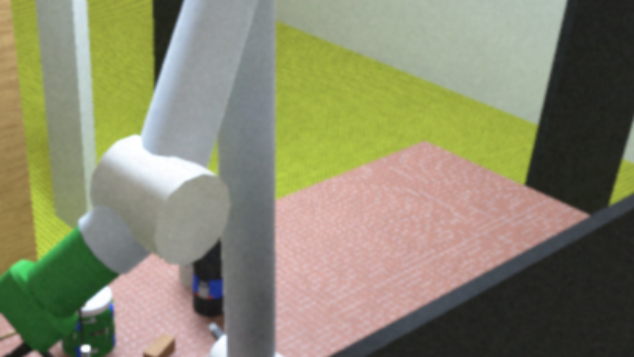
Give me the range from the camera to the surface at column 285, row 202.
About 190 cm.

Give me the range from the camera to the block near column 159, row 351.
About 140 cm.

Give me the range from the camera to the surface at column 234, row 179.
About 105 cm.

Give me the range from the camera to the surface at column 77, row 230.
About 82 cm.

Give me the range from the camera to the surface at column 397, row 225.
About 185 cm.

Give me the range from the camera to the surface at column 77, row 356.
About 139 cm.

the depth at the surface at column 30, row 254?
About 277 cm.

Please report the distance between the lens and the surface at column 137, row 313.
Close to 152 cm.

